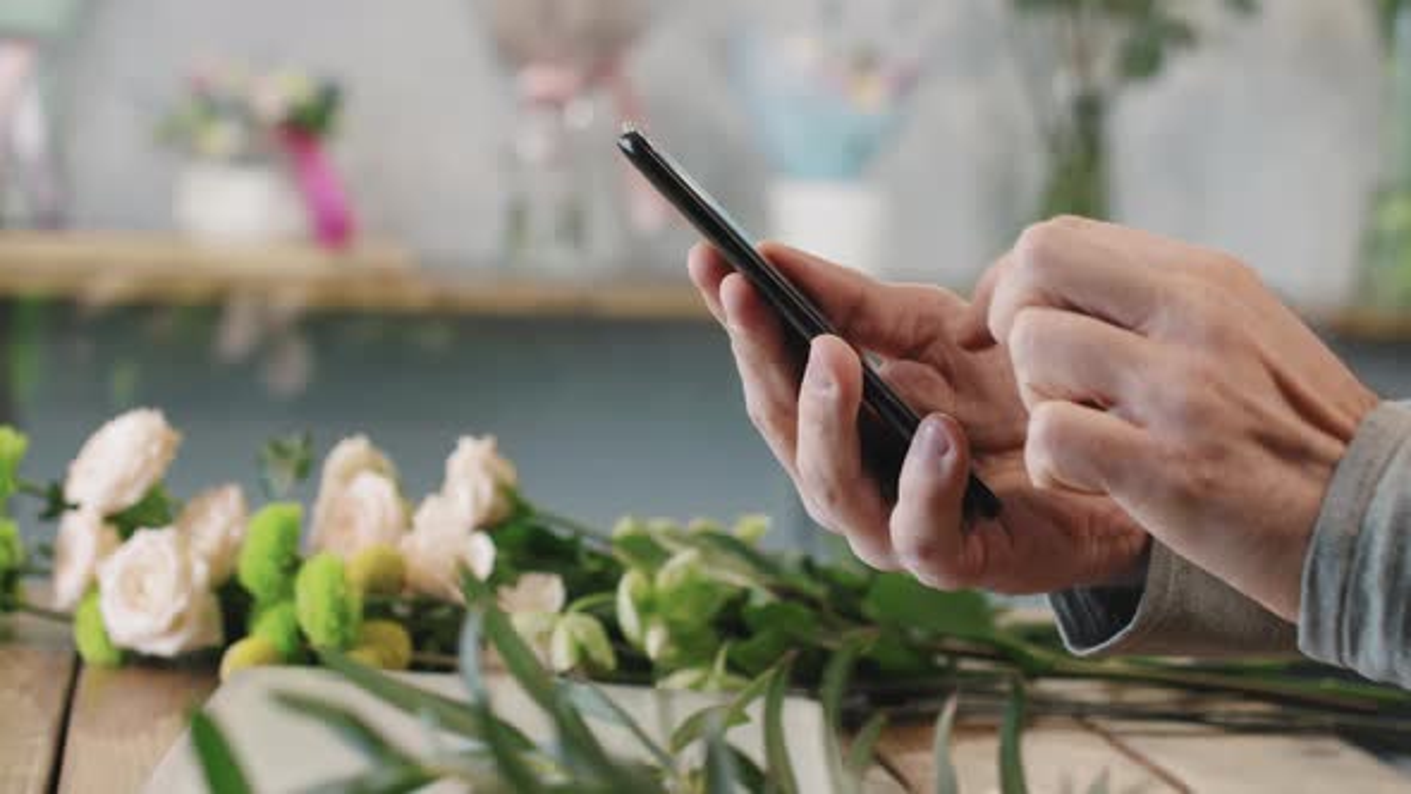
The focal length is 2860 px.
I want to know how far the white vase at (x=237, y=204) is from the camera.
233.8 centimeters

Work out how far pixel (x=814, y=448) is from the camera's viewpoint.
94.2 centimeters

Distance from camera to the bouquet of flowers at (x=266, y=132): does it exceed 100 centimeters?
yes

Please compute the straight-line distance between the bouquet of flowers at (x=266, y=132) and the black smartphone at (x=799, y=319).
146.3 centimeters

I need to know if the black smartphone is closer than 180 centimeters to the camera.
yes

